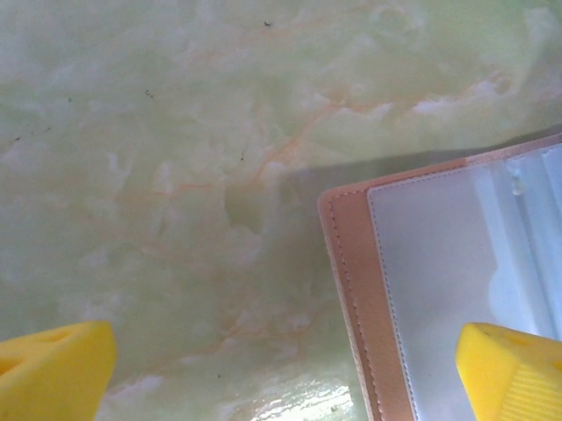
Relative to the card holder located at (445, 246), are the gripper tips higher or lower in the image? The gripper tips are lower in the image.
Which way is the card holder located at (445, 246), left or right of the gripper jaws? Right for the card holder located at (445, 246).
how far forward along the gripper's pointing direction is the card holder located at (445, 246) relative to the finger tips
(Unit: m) Roughly 0.037m.
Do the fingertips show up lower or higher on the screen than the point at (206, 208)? In the picture, the fingertips appear lower than the point at (206, 208).
